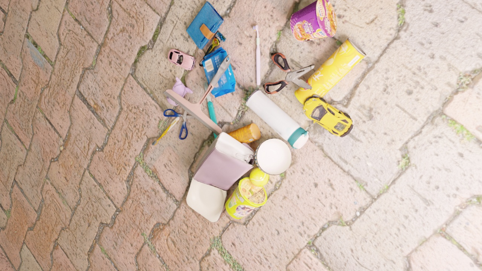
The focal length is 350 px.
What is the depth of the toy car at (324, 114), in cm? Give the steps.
Edge pixels: (304, 101), (351, 130)
Physical size parallel to the image plane ≈ 15.6 cm
Size in pixels = √((351 − 304)² + (130 − 101)²) = 55 px
Depth = focal length × physical size ÷ size in pixels = 350 × 15.6 ÷ 55 = 99.3 cm
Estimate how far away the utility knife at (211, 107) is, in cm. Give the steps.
Edge pixels: (205, 83), (217, 136)
Physical size parallel to the image plane ≈ 19.7 cm
Size in pixels = √((217 − 205)² + (136 − 83)²) = 54 px
Depth = focal length × physical size ÷ size in pixels = 350 × 19.7 ÷ 54 = 127.7 cm
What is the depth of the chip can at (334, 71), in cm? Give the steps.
Edge pixels: (357, 46), (300, 102)
Physical size parallel to the image plane ≈ 22.6 cm
Size in pixels = √((357 − 300)² + (102 − 46)²) = 80 px
Depth = focal length × physical size ÷ size in pixels = 350 × 22.6 ÷ 80 = 98.9 cm
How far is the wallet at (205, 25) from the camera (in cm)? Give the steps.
Edge pixels: (216, 10), (193, 41)
Physical size parallel to the image plane ≈ 13.4 cm
Size in pixels = √((216 − 193)² + (41 − 10)²) = 39 px
Depth = focal length × physical size ÷ size in pixels = 350 × 13.4 ÷ 39 = 120.3 cm
